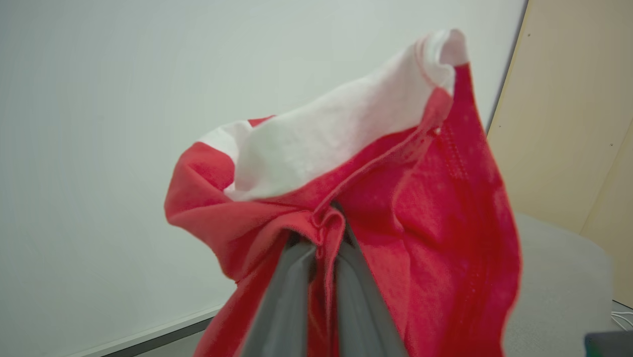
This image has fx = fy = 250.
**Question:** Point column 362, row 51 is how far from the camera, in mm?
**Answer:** Close to 770 mm.

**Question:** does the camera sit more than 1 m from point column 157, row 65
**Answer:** No.

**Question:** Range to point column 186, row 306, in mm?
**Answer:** The camera is 655 mm from point column 186, row 306.

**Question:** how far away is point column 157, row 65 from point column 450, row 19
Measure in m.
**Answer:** 1.053 m

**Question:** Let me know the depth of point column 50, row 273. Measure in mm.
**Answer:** Point column 50, row 273 sits about 457 mm away.

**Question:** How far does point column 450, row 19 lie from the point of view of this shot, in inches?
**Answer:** Maybe 38.3 in.

